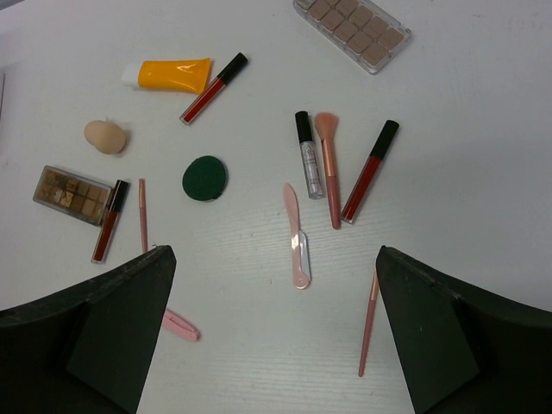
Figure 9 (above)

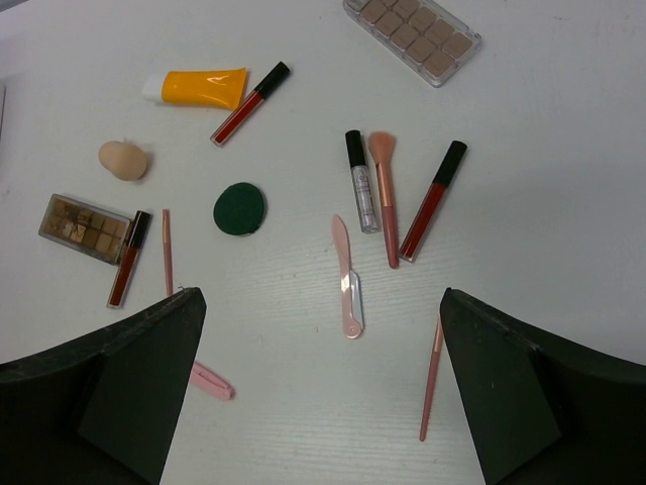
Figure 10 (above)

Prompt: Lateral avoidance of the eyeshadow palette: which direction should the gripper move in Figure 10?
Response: Right.

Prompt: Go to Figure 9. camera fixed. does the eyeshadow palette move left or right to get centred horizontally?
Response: Right.

